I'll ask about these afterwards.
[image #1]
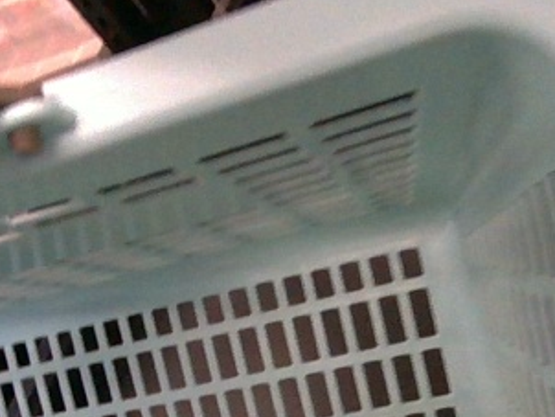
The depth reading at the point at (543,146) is 16.5 cm.
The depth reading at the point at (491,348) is 30.9 cm.
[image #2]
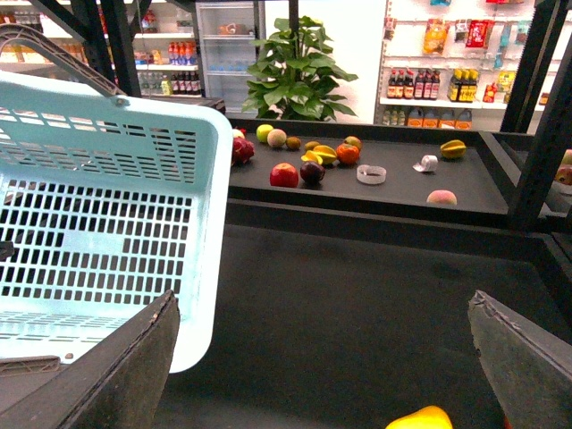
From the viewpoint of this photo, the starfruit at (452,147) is 138.3 cm away.
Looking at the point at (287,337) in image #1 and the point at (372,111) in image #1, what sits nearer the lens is the point at (372,111) in image #1.
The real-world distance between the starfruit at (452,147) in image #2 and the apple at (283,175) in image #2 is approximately 71.1 cm.
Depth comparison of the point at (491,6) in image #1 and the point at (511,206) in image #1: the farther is the point at (511,206) in image #1.
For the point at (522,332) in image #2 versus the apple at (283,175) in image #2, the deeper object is the apple at (283,175) in image #2.
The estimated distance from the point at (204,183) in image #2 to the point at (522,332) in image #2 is 48.1 cm.
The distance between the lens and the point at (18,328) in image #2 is 40.0 cm.
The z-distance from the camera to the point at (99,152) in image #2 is 45.8 cm.
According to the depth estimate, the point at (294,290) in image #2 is 75.0 cm from the camera.
